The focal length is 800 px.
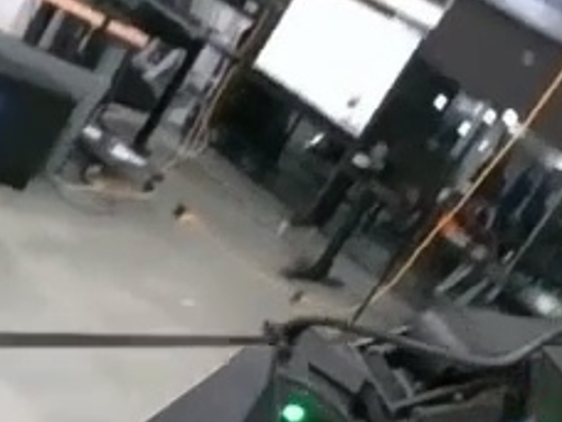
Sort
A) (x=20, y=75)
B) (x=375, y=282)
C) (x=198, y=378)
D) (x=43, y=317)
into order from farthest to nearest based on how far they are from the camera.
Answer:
(x=375, y=282) > (x=20, y=75) > (x=198, y=378) > (x=43, y=317)

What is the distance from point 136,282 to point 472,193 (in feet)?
7.41

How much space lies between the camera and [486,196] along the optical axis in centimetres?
479.1

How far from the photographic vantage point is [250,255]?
4870mm

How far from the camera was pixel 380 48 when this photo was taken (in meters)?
5.14

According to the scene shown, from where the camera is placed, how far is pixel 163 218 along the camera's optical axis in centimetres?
453.3

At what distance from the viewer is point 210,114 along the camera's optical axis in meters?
6.03

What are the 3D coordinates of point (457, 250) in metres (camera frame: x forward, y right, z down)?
(4.686, 1.052, 0.235)

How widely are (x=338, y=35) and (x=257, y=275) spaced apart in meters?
1.72

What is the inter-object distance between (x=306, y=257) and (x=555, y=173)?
5.679ft

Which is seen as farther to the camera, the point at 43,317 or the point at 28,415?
the point at 43,317

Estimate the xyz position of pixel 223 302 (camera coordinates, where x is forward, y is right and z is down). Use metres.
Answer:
(3.847, -0.270, 0.439)

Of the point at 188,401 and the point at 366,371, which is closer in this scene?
the point at 188,401

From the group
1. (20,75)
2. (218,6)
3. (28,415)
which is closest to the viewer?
(28,415)

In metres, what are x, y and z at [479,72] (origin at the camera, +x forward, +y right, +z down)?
(5.128, 1.289, -0.891)

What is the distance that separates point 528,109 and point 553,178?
0.50m

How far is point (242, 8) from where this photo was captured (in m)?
4.50

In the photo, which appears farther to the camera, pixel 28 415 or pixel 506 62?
pixel 506 62

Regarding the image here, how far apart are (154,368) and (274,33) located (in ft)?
10.27

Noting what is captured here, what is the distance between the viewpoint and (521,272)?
15.486 feet

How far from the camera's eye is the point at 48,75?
3573 mm

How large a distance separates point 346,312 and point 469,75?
5.679ft

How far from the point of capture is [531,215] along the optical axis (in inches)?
187.64
